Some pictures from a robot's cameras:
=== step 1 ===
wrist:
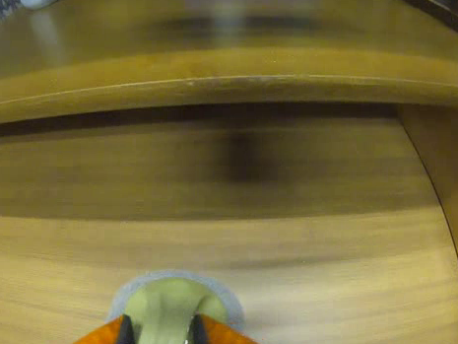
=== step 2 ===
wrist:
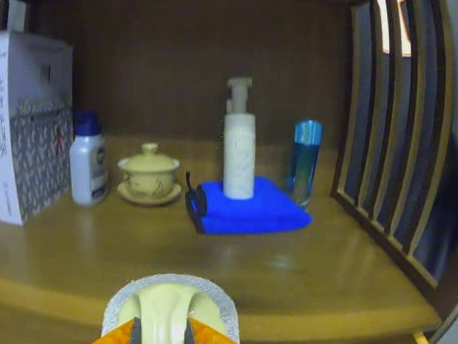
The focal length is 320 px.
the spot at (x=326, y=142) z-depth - 52.4 cm.
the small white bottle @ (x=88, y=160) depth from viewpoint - 37.3 cm.
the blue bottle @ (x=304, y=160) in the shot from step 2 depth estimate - 42.9 cm.
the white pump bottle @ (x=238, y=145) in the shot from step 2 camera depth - 43.3 cm.
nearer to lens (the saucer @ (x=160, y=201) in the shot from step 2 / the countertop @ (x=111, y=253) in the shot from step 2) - The countertop.
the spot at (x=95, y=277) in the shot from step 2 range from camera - 24.5 cm.
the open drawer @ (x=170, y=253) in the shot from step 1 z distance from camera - 19.4 cm.
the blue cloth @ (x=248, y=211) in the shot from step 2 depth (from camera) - 38.2 cm.
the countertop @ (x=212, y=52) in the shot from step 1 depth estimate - 14.1 cm.
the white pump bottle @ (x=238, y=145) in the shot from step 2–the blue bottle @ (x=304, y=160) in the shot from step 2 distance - 9.2 cm.
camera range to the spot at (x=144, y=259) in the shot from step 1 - 19.0 cm.
